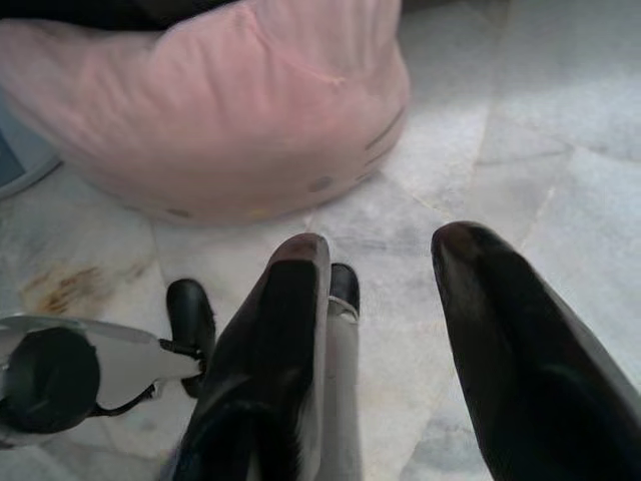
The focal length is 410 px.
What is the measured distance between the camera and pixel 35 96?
350mm

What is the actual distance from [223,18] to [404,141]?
1.157 ft

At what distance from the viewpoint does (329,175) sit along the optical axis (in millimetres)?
484

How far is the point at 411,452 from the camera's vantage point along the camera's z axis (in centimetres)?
59.3

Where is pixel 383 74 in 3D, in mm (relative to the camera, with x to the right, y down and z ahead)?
(65, -163, 410)

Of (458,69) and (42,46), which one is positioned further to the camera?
(458,69)

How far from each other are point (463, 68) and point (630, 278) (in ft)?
1.289

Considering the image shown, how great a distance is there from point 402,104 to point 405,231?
0.197 metres

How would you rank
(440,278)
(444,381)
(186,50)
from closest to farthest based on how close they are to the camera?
1. (440,278)
2. (186,50)
3. (444,381)

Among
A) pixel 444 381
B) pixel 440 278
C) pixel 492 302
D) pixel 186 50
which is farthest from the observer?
pixel 444 381

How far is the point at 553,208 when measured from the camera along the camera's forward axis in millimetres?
596

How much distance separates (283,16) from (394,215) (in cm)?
35.4

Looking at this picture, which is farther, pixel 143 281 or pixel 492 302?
pixel 143 281

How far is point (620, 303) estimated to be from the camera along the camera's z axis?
588mm

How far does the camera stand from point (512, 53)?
610 mm

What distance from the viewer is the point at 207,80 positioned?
34.1 centimetres

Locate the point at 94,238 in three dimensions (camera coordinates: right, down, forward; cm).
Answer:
(-35.7, 0.5, 64.7)

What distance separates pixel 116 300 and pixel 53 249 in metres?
0.133

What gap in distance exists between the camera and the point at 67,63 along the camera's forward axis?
34.1 cm

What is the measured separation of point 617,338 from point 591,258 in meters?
0.121

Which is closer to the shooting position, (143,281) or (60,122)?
(60,122)

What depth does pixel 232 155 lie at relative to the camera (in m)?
0.397

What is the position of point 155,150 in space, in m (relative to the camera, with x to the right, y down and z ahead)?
(-0.154, -0.080, 0.384)
